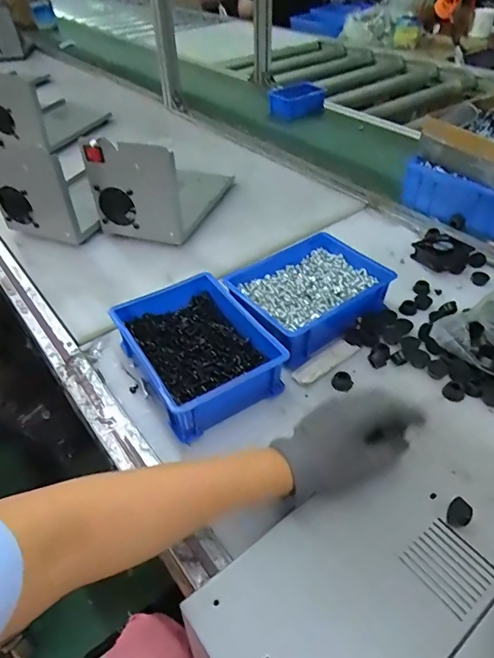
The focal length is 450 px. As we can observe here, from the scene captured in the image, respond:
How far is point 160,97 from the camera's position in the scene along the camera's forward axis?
1.35 metres

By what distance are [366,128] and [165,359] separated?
98.3 cm

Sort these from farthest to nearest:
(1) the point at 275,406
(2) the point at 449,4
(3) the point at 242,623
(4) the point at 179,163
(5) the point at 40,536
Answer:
1. (2) the point at 449,4
2. (4) the point at 179,163
3. (1) the point at 275,406
4. (3) the point at 242,623
5. (5) the point at 40,536

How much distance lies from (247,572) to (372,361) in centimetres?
28.8

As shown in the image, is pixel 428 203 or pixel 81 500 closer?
pixel 81 500

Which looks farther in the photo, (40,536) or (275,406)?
(275,406)

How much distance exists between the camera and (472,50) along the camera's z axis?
1929 mm

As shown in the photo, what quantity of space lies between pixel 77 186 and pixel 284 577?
82.1cm

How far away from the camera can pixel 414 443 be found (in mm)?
477

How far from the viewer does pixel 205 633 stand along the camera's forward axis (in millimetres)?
351

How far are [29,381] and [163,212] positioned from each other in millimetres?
790

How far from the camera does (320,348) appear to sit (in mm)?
585

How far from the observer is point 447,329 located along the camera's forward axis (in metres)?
0.55

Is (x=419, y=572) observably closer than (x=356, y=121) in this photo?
Yes

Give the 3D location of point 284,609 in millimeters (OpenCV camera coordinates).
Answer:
(30, 227, 360)

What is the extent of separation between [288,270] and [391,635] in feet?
1.46

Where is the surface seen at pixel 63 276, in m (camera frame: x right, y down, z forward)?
(-0.305, -0.087, 0.740)

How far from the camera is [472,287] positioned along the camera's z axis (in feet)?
2.19

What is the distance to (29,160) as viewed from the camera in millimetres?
709

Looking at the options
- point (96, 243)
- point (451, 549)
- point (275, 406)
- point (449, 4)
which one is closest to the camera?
point (451, 549)

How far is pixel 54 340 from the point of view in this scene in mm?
606

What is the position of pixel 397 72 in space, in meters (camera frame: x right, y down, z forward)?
(0.566, -0.960, 1.671)

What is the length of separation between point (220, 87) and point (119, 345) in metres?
1.15
